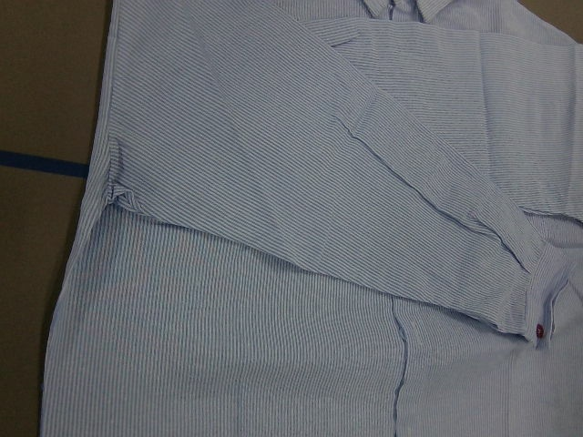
The distance from the camera to the surface at x=221, y=80 comes out to 0.335 m.
The distance from the camera to the surface at x=334, y=381 comes out to 0.341 m.
The distance from the camera to the surface at x=200, y=345 comes out to 0.305 m.
The distance from the camera to the surface at x=404, y=145 comes out to 0.392 m.
The distance from the camera to the surface at x=504, y=244 comes out to 0.421 m.
The distance from the camera to the surface at x=71, y=47 comes out to 0.298 m.
